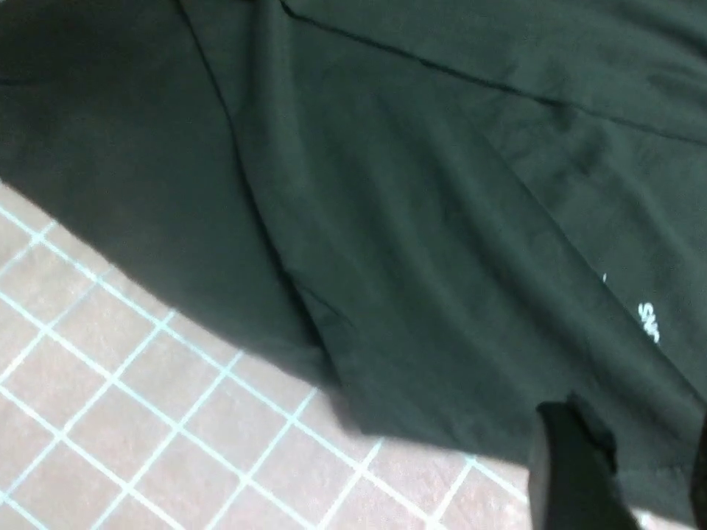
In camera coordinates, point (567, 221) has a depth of 423 mm.
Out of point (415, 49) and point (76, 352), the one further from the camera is point (415, 49).
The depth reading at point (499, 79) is 461 mm.
